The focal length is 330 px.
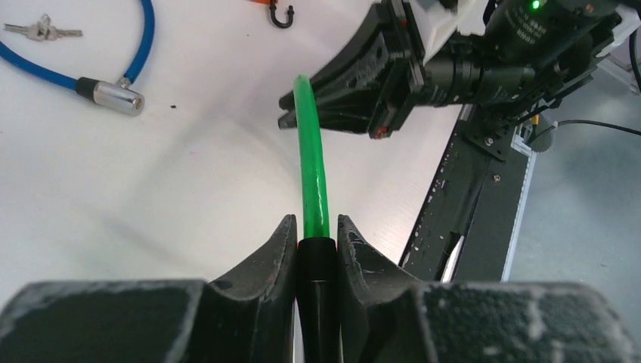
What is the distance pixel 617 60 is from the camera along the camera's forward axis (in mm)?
643

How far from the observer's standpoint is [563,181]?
481 mm

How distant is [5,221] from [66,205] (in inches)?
1.77

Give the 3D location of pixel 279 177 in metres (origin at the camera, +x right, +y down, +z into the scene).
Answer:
(-0.048, -0.006, 0.367)

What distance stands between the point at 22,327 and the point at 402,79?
9.45 inches

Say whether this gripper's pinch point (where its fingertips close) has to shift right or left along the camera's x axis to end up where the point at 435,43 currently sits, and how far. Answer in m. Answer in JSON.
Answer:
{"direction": "right", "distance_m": 0.076}

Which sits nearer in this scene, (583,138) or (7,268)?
(7,268)

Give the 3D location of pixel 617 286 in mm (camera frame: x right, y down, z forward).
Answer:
(398, 140, 433)

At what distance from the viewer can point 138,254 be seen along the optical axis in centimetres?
30.1

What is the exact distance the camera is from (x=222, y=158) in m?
0.357

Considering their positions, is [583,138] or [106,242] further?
[583,138]

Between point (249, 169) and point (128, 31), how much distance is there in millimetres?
226

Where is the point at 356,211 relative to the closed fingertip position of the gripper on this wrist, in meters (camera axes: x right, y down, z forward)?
(0.041, 0.015, 0.227)

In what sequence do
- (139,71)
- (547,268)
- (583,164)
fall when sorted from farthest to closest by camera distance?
(583,164) → (547,268) → (139,71)

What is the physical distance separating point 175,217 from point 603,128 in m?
0.686

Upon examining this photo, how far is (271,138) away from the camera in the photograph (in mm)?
383

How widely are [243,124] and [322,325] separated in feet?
1.016

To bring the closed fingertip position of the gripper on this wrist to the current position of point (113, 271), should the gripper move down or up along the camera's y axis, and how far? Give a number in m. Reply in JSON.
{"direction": "down", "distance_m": 0.062}

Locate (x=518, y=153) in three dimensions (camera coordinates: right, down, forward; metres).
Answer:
(0.291, -0.044, 0.476)

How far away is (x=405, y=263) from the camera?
367 millimetres

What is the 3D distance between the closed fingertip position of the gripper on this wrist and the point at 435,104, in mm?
172

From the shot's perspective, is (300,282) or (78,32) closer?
(300,282)

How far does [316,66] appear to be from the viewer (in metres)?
0.440

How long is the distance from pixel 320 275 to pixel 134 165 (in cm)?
29.2

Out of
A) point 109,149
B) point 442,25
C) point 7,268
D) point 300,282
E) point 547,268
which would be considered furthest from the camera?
point 547,268

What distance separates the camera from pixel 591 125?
21.69 inches

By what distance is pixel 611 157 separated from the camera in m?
0.531
